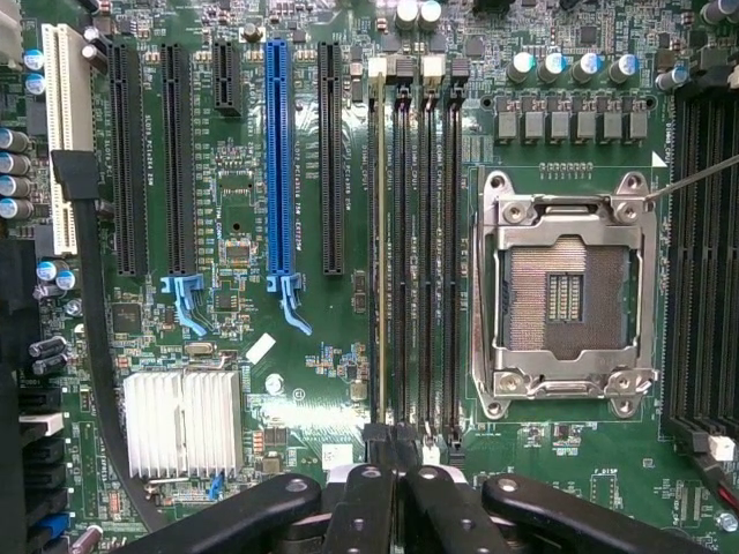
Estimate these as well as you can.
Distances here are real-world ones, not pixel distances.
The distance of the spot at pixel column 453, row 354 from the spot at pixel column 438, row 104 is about 102mm.
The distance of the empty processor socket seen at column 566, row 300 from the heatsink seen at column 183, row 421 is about 165mm.
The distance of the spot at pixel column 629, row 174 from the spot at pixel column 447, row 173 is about 75mm.
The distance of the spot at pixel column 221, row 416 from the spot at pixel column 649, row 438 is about 182mm.
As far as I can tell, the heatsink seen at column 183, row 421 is 183mm from the camera.
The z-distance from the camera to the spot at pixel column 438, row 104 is 181mm.
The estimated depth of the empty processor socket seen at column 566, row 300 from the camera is 188mm.
